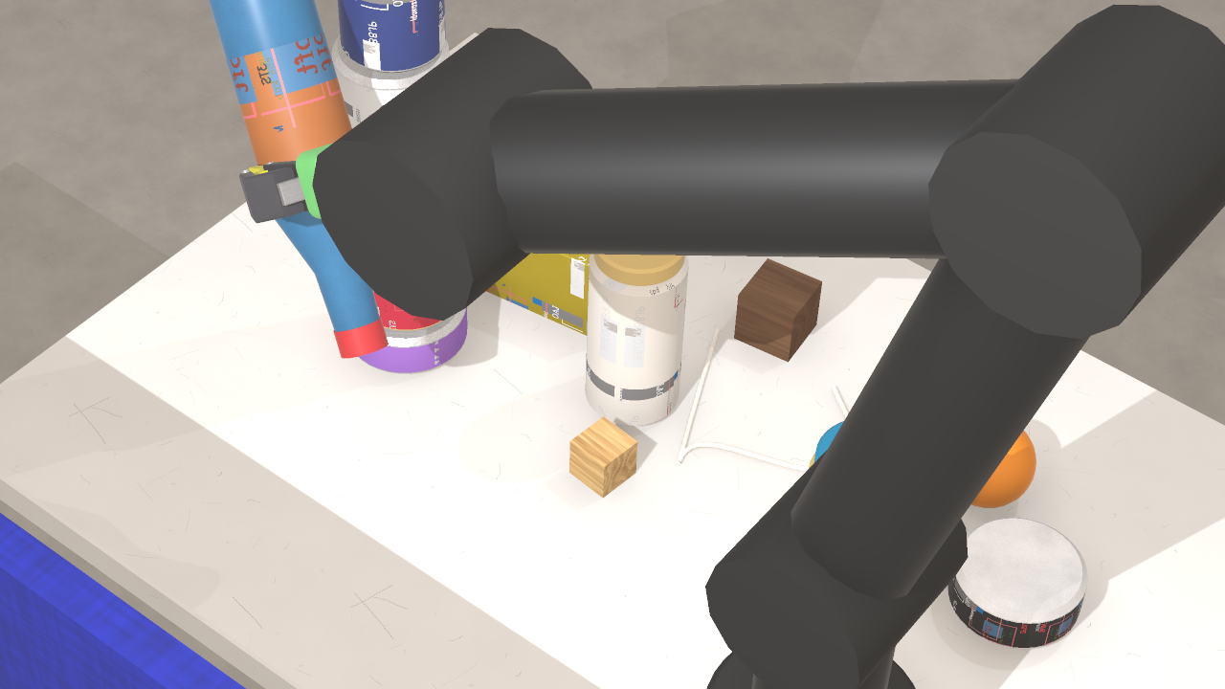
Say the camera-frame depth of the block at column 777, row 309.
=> Around 1.59 m
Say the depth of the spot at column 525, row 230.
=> Around 1.07 m
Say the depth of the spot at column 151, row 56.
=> Around 3.00 m
